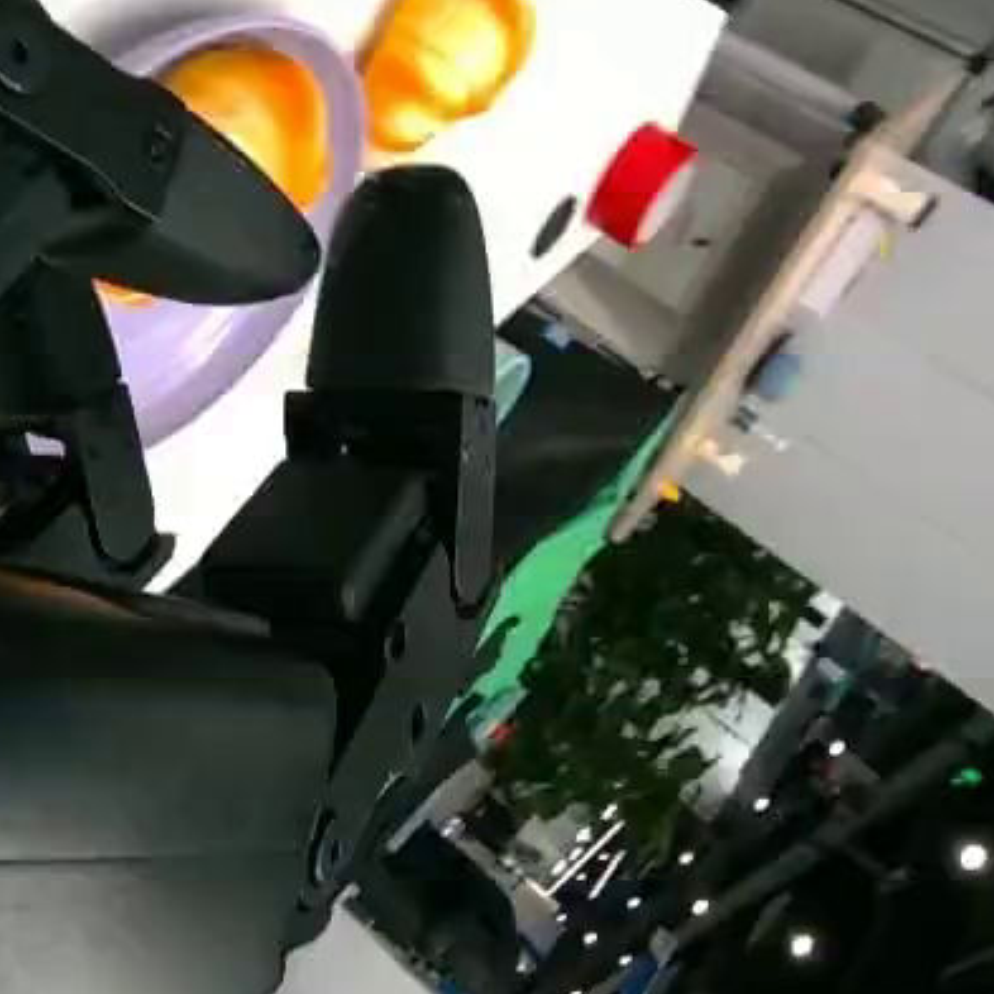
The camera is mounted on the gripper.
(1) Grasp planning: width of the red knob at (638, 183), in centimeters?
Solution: Approximately 9.4 centimeters
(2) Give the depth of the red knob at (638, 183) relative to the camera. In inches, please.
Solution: Approximately 30.2 inches
